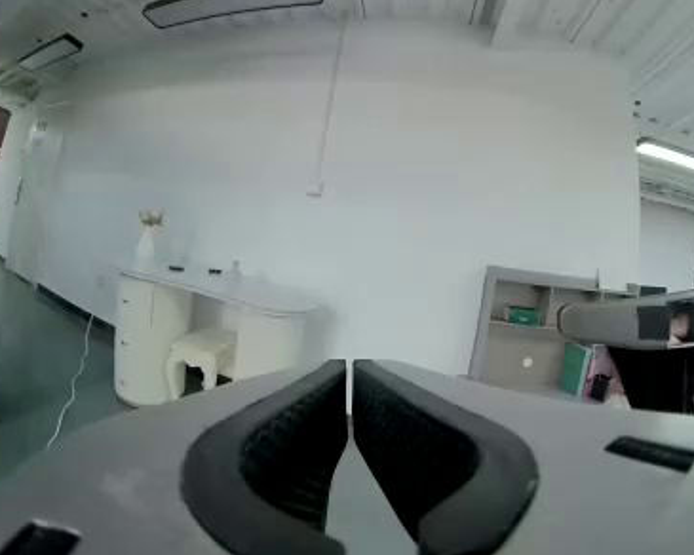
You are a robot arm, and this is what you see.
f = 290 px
The actual distance between the desk at (206,308) and the spot at (495,191) is close to 1.77 metres.
The distance from the camera to the spot at (386,75) is 1.42 metres.
The desk at (206,308) sits 1.63 metres from the camera.
The image puts the spot at (337,107) at a depth of 1.48 metres.
Of the spot at (495,191) and the spot at (116,179), nearest the camera position is the spot at (495,191).
Measured from the camera, the closer of the spot at (257,84) and the spot at (575,386) is the spot at (575,386).
